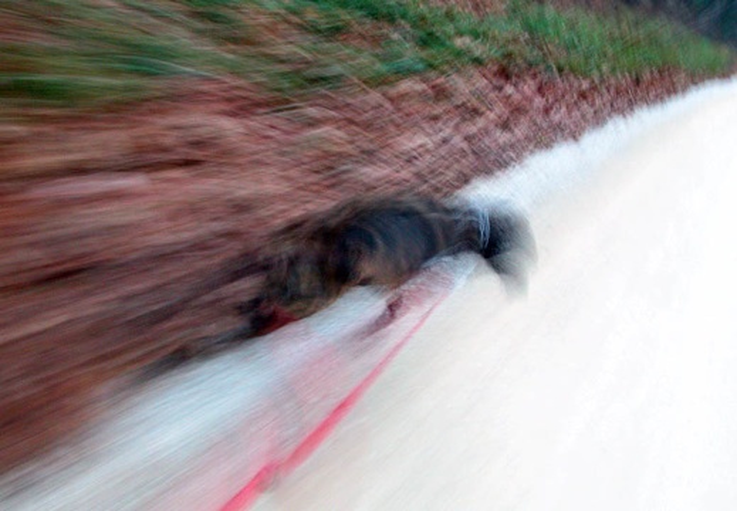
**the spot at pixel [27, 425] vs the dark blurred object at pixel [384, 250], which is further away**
the dark blurred object at pixel [384, 250]

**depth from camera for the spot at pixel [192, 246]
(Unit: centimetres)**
219 centimeters

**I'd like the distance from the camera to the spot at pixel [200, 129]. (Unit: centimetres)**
228 centimeters

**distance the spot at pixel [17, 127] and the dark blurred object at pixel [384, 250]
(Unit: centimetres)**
80 centimeters

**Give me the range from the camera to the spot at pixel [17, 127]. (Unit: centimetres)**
199 centimeters

